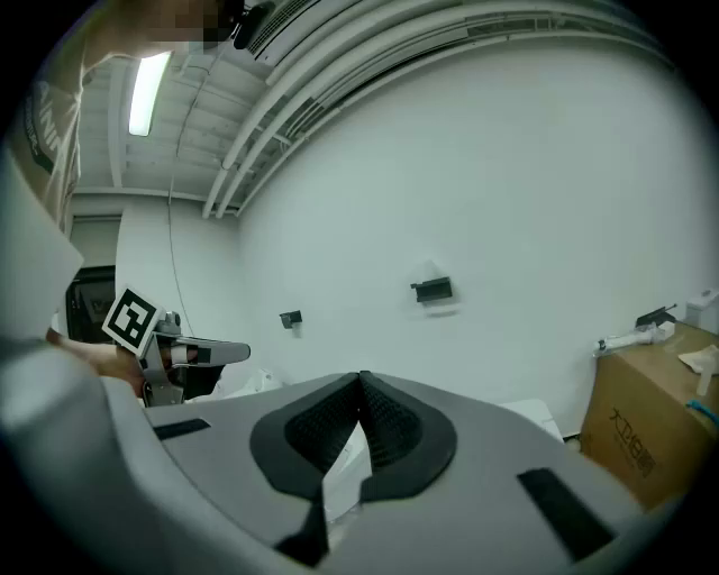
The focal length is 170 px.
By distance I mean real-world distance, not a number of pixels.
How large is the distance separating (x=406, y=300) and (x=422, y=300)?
0.412ft

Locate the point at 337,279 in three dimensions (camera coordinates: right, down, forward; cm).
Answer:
(-14.7, -4.7, 107.6)

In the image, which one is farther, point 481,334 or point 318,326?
point 318,326

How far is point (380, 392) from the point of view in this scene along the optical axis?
0.081 meters

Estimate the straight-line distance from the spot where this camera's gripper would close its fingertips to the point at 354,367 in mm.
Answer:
1058

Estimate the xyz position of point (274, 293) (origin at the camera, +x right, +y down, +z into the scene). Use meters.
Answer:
(-0.819, 0.069, 1.520)

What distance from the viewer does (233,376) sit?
1.582 meters

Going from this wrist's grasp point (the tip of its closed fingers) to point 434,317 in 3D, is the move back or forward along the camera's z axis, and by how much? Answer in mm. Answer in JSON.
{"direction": "forward", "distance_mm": 660}

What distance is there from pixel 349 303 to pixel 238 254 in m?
1.950

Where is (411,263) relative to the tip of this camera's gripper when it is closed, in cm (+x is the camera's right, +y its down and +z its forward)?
(25.9, -16.7, 70.6)

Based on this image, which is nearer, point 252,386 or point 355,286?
point 355,286

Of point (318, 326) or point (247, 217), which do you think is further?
point (247, 217)

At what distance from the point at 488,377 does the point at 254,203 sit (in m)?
2.606

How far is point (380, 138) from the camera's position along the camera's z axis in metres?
0.838

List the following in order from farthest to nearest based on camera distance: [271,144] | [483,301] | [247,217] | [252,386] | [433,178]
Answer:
[247,217], [271,144], [252,386], [433,178], [483,301]

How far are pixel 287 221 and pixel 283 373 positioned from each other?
1489mm

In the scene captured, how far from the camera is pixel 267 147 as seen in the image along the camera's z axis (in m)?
1.477

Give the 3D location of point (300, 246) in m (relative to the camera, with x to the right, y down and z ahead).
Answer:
(-0.467, -0.311, 1.262)

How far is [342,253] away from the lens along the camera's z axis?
3.415 ft

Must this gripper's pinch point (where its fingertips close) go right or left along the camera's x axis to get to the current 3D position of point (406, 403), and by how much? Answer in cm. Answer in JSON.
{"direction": "right", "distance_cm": 2.7}

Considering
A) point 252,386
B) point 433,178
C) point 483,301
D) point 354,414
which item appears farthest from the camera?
point 252,386

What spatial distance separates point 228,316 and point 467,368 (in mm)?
2368

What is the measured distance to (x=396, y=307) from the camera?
87.2 centimetres

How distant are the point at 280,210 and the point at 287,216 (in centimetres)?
14.8

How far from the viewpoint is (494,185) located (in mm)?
567

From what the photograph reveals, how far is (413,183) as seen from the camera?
0.767 meters

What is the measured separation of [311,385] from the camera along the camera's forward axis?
3.42 inches
